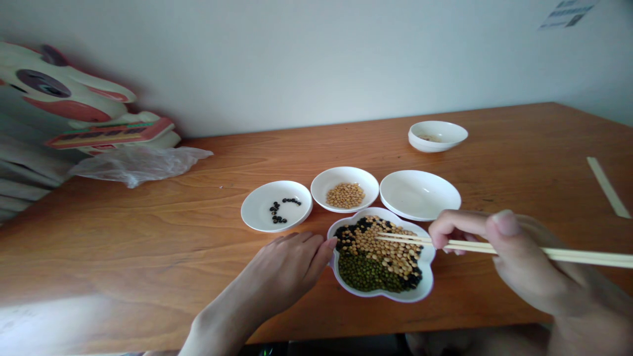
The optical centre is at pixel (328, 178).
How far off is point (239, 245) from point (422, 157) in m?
0.459

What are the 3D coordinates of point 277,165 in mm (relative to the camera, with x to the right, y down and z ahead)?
(-132, -46, 398)

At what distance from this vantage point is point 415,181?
273mm

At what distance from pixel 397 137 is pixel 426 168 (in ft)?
0.510

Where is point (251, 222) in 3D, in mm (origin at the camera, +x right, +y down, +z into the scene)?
(-127, 96, 254)

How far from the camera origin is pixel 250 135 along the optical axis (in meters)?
0.522

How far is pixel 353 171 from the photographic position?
29.7 cm

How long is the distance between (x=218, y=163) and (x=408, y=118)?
24.95 inches

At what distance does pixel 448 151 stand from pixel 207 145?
2.288 ft

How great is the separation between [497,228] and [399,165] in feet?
0.921

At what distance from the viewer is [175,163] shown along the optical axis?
392 millimetres

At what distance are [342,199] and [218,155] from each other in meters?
0.405

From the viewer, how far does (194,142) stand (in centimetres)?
52.5

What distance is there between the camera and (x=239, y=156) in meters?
0.435

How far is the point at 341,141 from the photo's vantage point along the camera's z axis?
0.448 m

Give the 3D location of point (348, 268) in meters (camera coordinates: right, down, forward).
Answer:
(0.027, 0.162, 0.208)

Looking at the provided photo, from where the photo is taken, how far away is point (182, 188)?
372 mm

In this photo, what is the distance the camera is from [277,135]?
50.5 centimetres
